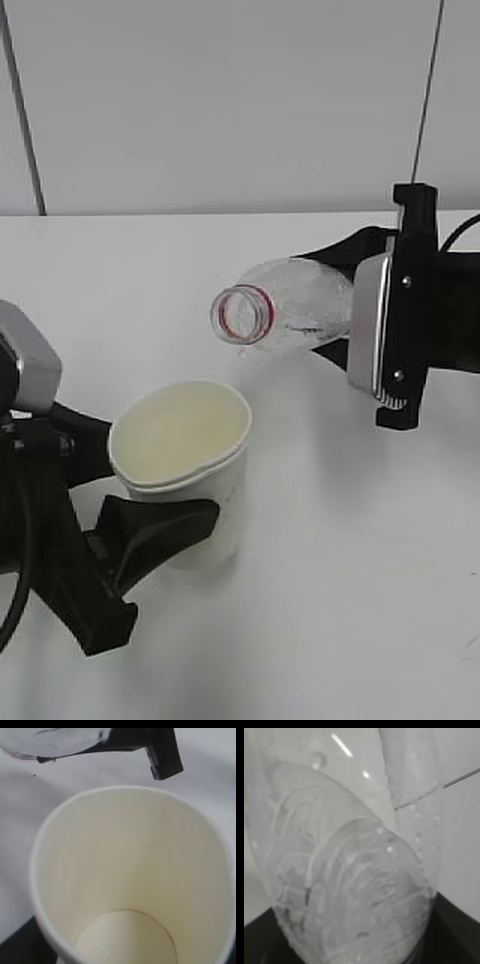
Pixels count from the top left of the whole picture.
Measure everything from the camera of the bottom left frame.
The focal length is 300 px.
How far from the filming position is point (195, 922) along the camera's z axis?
0.13 m

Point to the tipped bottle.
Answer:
[52, 729]

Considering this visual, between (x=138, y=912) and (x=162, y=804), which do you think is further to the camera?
(x=138, y=912)

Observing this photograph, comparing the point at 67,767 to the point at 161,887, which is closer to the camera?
the point at 161,887

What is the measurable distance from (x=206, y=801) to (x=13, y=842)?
22.7 centimetres

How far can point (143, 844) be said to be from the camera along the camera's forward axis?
5.42 inches

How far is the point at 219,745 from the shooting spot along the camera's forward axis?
47.3cm

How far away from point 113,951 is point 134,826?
0.07m

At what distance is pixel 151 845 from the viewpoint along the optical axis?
0.447ft

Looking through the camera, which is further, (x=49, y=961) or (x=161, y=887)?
(x=161, y=887)

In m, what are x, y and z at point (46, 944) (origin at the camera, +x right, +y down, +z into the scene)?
(-0.024, 0.034, 0.102)

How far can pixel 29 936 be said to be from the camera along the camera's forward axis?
9.4cm

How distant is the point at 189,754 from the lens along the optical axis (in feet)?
1.45

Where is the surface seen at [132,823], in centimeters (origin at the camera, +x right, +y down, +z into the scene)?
(0.6, -1.0, 13.0)

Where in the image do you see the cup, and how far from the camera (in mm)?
(133, 907), 175 mm

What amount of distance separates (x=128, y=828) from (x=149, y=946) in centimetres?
7.2

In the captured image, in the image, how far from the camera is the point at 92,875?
14.5cm

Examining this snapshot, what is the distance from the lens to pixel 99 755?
1.363ft
